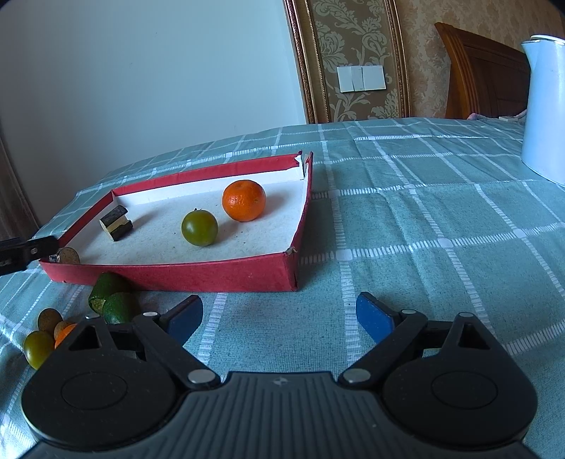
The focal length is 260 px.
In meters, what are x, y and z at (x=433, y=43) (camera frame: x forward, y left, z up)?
(0.733, -0.630, 0.790)

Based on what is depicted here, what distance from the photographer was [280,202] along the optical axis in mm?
289

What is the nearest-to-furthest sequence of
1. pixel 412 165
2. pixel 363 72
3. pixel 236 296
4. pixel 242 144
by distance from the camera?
pixel 236 296
pixel 412 165
pixel 242 144
pixel 363 72

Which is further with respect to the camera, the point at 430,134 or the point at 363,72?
the point at 363,72

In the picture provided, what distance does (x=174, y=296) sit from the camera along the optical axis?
7.71 inches

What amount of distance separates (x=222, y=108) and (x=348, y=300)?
0.83 meters

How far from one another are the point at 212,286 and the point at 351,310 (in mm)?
99

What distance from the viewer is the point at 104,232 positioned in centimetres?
32.1

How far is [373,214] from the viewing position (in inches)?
9.57

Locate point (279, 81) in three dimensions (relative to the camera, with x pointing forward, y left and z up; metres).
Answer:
(0.789, 0.001, 0.520)

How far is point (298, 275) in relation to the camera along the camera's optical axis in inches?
7.67

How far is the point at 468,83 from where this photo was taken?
70.8 centimetres

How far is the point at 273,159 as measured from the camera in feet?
1.06

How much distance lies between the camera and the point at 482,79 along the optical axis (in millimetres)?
718

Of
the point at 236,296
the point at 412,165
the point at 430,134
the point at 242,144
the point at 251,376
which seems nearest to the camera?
the point at 251,376

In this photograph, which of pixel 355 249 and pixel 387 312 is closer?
pixel 387 312

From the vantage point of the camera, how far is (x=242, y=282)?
0.18 meters

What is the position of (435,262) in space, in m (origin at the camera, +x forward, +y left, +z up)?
(0.176, -0.119, -0.021)

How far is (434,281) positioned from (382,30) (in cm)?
92.7

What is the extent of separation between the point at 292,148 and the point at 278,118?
18.48 inches

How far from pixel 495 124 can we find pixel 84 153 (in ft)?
4.50

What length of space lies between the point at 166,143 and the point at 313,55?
22.86 inches

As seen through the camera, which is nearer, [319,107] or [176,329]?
[176,329]
